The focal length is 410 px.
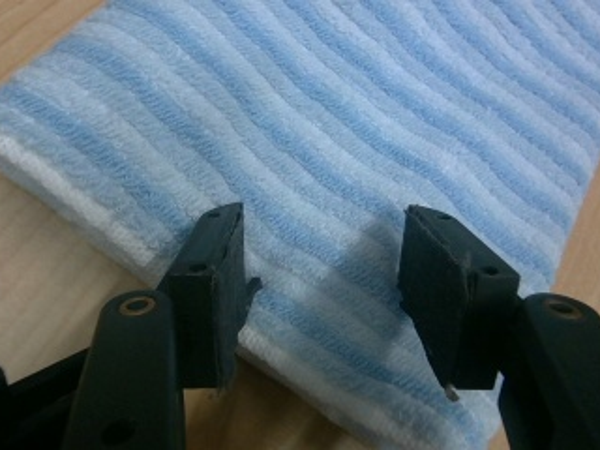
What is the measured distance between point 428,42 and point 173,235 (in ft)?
0.368

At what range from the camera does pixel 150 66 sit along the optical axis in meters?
0.105

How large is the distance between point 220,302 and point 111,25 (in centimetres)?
8.3

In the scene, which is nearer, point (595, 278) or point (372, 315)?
point (372, 315)

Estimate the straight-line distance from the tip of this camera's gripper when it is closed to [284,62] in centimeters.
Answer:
5.8

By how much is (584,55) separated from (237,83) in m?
0.142

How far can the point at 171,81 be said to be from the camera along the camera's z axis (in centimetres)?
10.6

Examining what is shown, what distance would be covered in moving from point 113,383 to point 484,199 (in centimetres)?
11.0

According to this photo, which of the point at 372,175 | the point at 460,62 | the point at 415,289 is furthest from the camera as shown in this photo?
the point at 460,62

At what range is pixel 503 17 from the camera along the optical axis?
0.161 metres

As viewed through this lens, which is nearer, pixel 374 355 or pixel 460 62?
pixel 374 355

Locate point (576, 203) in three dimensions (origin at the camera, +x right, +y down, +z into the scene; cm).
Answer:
(9.1, -0.7, 13.6)

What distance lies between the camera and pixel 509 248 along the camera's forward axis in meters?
0.118

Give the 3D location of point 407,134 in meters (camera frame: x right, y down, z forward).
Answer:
(0.034, -0.029, 0.129)

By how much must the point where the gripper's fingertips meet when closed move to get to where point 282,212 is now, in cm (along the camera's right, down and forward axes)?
(-1.1, -1.1, -0.7)

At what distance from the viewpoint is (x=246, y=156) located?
0.109 m

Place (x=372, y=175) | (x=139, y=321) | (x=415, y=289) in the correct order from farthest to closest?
(x=372, y=175), (x=415, y=289), (x=139, y=321)

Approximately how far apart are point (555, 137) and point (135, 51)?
14.0 centimetres

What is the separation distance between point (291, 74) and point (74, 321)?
0.092m

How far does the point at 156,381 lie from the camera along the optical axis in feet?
0.178

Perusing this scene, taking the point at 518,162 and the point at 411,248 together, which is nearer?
the point at 411,248

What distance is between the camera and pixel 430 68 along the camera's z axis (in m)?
0.142

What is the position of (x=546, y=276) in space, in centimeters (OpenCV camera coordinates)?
(7.0, 1.5, 11.7)

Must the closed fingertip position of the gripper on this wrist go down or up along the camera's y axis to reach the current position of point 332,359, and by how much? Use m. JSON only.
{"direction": "down", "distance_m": 0.024}

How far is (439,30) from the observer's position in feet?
0.487

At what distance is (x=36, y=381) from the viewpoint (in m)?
0.061

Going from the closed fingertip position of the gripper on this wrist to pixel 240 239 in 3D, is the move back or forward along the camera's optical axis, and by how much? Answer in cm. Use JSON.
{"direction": "back", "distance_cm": 2.1}
